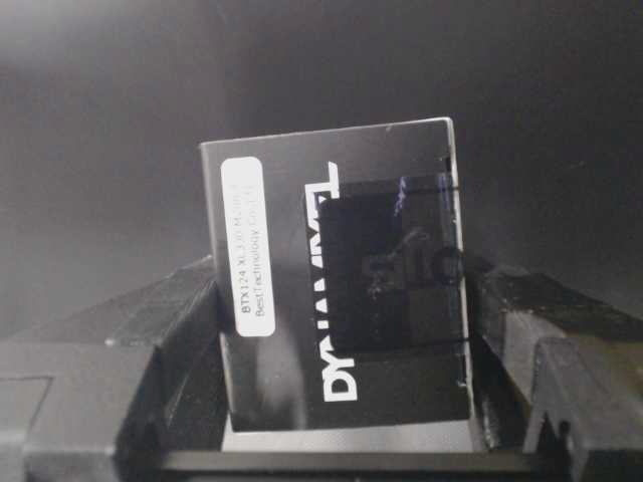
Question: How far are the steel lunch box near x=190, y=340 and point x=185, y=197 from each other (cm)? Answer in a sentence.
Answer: I can't tell, because I don't see any steel lunch box.

